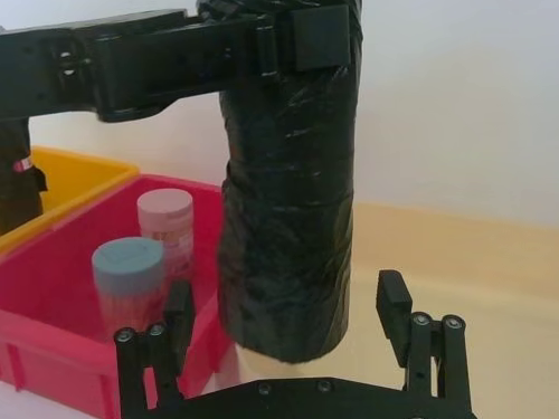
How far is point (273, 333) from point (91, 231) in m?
0.282

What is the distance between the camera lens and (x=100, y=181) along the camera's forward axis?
0.511 m

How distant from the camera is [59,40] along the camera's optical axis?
121mm

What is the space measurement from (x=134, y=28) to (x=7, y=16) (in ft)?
1.779

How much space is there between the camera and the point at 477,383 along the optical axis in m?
0.342

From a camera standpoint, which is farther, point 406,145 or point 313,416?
point 406,145

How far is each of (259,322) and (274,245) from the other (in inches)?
1.49

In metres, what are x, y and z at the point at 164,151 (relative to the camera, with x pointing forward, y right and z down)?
(0.542, -0.143, -0.073)

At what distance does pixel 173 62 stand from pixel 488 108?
1.231 feet

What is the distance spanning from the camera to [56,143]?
0.596m

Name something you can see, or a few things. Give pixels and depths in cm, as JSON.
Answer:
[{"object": "roll", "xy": [290, 196], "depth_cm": 16.5}]

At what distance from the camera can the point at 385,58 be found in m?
0.419

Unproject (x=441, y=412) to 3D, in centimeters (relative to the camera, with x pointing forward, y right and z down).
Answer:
(10.9, 3.9, 4.9)

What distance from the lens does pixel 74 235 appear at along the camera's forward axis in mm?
389

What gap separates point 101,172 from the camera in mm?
507

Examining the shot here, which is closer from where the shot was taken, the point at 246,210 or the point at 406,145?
the point at 246,210

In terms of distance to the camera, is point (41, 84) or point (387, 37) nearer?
point (41, 84)

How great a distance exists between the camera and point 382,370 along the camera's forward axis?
1.143ft
